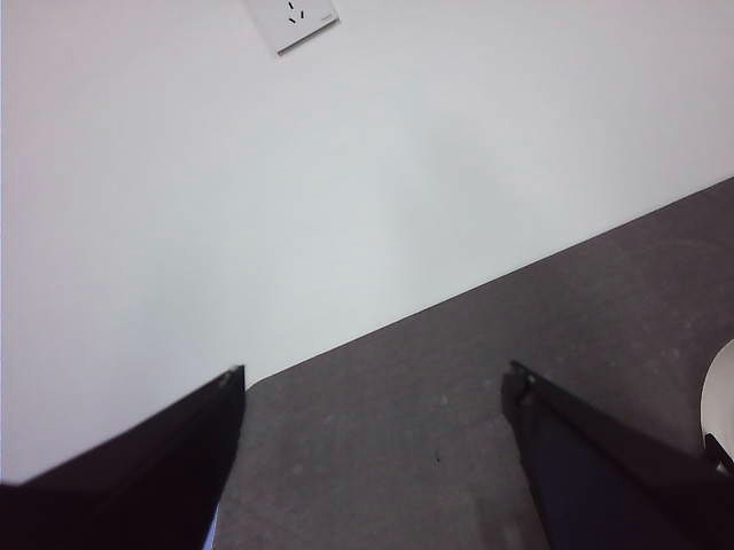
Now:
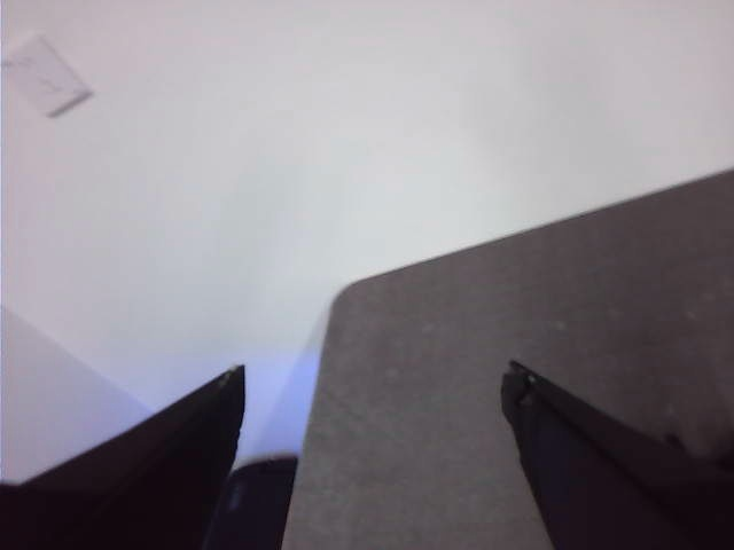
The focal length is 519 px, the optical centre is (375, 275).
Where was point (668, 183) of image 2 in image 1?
[518, 265]
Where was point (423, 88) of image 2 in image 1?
[299, 201]
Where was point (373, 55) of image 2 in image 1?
[250, 176]
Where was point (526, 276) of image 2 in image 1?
[413, 358]
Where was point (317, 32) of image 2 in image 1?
[197, 160]
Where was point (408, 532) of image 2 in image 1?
out of view
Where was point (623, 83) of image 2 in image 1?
[465, 187]
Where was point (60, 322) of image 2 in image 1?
out of view
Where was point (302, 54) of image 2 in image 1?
[185, 179]
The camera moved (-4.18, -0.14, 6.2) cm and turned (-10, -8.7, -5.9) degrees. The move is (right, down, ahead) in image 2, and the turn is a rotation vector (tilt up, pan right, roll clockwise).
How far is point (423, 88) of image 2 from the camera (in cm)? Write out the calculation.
Same point in image 1: (299, 201)
Lens distortion: small
Without the rotation = (299, 201) rotated by (10, 8.7, 5.9) degrees = (390, 103)
Parallax in x = 390 - 423 = -33 px
Pixels from centre = 390 - 375 = 15 px
Depth = (focal length × move right - pixels from centre × move ahead) / parallax = (519 × (-4.18) - 15 × 6.2) / (-33) = (-2169.42 - 93) / (-33) = -2262.42 / (-33) = 68.6 cm
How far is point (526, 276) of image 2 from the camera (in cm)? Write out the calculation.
Same point in image 1: (413, 358)
Lens distortion: small
Without the rotation = (413, 358) rotated by (10, 8.7, 5.9) degrees = (489, 275)
Parallax in x = 489 - 526 = -37 px
Pixels from centre = 489 - 375 = 114 px
Depth = (focal length × move right - pixels from centre × move ahead) / parallax = (519 × (-4.18) - 114 × 6.2) / (-37) = (-2169.42 - 706.8) / (-37) = -2876.22 / (-37) = 77.7 cm
